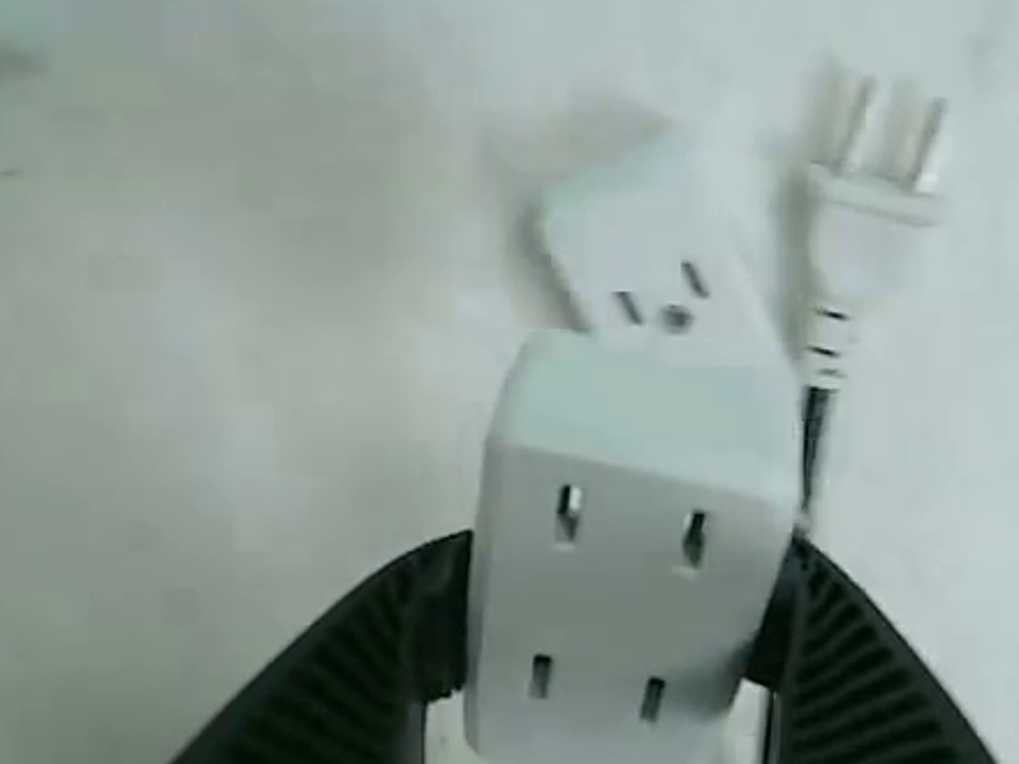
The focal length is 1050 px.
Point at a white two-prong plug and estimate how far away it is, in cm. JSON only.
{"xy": [871, 191], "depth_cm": 18.6}
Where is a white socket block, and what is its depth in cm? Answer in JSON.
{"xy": [640, 473], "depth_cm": 10.9}
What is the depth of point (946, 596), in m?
0.224
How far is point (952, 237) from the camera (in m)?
0.190
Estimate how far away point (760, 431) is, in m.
0.113
